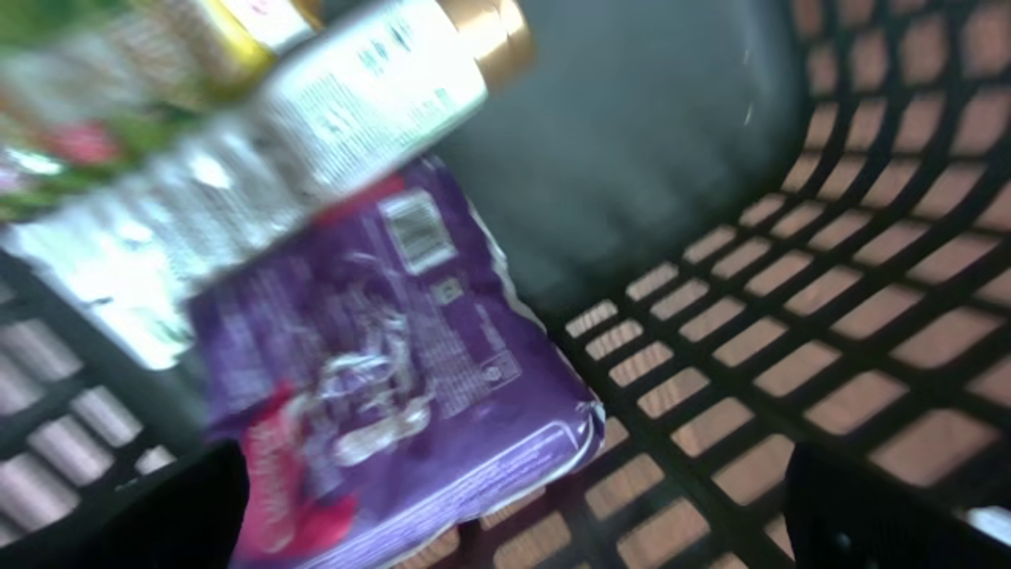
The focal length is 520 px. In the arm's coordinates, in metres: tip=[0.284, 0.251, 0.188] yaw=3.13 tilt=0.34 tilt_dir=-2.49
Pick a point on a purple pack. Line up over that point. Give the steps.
Purple pack: pixel (402, 402)
Where the gripper would land: (436, 326)
Gap right in the picture ≈ -0.014 m
Gap up in the picture ≈ -0.020 m
Picture right, in the arm's axes = (cos(yaw), sin(yaw)) = (cos(3.13), sin(3.13)) = (-1.000, 0.012)
Picture up, in the arm's axes = (-sin(yaw), cos(yaw)) = (-0.012, -1.000)
Move = gap right * picture right + gap up * picture up = -0.014 * (-1.000, 0.012) + (-0.020) * (-0.012, -1.000) = (0.014, 0.020) m
Goal = tip + move = (0.284, 0.251) + (0.014, 0.020) = (0.298, 0.271) m
Distance to move = sqrt(0.014^2 + 0.020^2) = 0.024 m
Lined up to begin with (within 0.02 m)? 0.024 >= 0.02, so no
